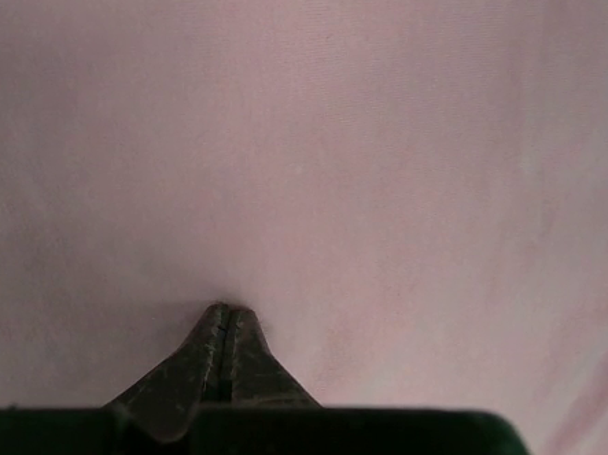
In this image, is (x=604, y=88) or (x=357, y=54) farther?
(x=604, y=88)

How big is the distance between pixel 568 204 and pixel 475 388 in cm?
7.1

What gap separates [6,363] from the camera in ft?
0.419

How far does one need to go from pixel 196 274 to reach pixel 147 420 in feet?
0.232

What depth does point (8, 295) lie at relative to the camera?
0.123 m

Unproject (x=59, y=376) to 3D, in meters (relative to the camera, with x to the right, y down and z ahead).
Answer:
(-0.064, 0.039, 0.134)

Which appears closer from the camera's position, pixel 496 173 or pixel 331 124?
pixel 331 124

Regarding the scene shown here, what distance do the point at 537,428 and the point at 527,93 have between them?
5.22 inches

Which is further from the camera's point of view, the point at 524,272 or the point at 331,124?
the point at 524,272

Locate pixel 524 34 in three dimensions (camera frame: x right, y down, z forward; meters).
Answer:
(0.060, -0.053, 0.157)

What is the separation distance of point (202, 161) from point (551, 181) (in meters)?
0.113

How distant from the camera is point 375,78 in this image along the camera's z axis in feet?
0.470

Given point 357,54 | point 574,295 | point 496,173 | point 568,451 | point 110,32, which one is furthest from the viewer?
point 568,451

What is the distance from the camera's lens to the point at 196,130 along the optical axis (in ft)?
0.424

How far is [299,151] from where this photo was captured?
0.463 ft

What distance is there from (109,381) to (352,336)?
0.241ft

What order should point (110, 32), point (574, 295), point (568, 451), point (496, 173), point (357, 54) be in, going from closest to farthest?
1. point (110, 32)
2. point (357, 54)
3. point (496, 173)
4. point (574, 295)
5. point (568, 451)

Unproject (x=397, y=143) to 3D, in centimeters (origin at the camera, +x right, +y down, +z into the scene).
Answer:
(2.5, -2.3, 15.2)

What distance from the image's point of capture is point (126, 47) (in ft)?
0.385

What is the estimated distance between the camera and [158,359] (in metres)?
0.144

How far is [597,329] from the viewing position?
0.695 ft

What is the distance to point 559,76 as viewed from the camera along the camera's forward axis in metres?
0.166
